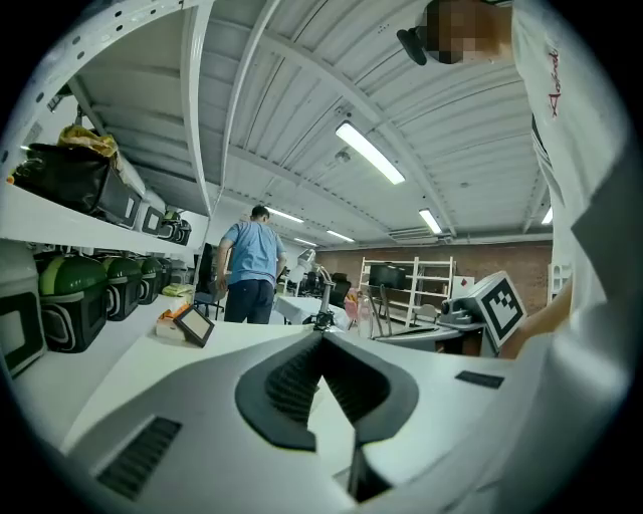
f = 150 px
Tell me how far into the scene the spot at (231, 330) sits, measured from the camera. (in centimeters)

47.2

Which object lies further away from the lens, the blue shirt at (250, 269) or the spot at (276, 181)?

spot at (276, 181)

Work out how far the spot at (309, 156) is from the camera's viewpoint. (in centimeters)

223.3

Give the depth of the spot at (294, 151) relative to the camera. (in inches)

85.0

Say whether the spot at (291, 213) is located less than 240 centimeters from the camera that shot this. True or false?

false

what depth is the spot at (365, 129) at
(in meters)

1.537

